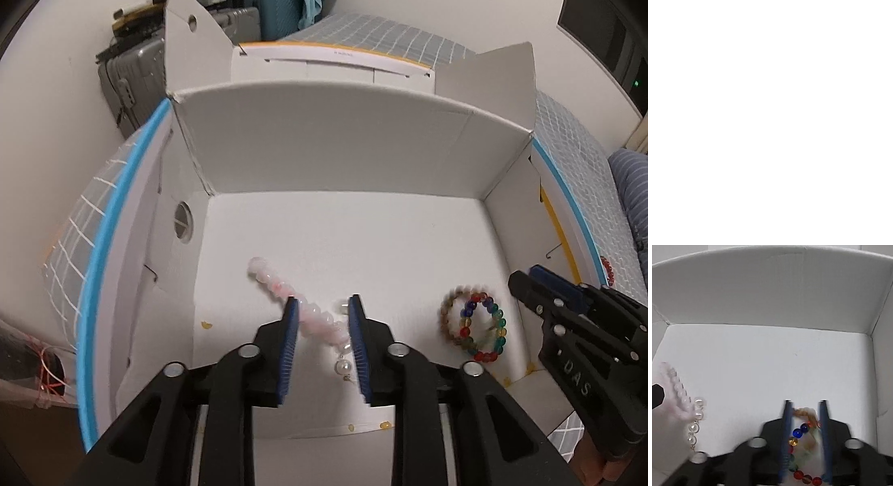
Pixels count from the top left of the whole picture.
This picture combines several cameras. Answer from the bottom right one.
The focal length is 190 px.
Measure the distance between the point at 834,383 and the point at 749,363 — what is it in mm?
106

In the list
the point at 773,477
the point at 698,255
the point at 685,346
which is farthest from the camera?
the point at 685,346

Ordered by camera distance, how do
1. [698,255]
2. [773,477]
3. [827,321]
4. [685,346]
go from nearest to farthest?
[773,477] → [698,255] → [827,321] → [685,346]

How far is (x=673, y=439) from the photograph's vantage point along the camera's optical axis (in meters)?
0.203

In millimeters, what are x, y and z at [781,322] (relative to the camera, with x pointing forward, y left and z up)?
(248, -11, 57)

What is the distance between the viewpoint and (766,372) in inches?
8.94

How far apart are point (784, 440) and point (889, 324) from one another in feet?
0.516

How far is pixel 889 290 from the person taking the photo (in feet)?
0.524

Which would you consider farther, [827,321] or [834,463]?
[827,321]

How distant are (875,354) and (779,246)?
166 mm

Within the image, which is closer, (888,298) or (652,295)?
(888,298)

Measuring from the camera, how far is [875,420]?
177 mm

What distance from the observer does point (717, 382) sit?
0.757 ft

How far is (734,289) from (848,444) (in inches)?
7.93

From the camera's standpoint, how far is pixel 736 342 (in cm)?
25.5

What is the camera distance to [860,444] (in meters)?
0.067

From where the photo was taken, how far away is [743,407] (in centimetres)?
21.1

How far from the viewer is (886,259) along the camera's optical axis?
133mm

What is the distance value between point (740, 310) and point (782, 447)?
8.03 inches

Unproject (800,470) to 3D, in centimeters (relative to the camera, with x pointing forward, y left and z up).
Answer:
(16.4, -2.3, -10.2)

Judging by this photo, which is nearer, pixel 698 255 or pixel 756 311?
pixel 698 255

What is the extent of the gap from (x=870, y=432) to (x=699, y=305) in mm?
264

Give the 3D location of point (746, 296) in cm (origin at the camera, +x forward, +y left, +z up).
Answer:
(21.8, 3.4, 8.1)
